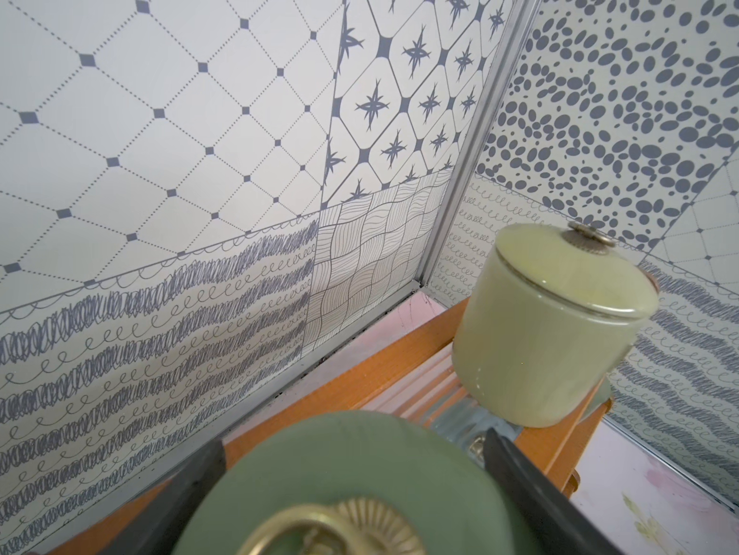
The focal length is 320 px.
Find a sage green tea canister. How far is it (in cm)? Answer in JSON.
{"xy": [562, 301], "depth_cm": 14.3}
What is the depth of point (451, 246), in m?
0.76
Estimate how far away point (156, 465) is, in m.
0.40
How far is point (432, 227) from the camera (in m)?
0.73
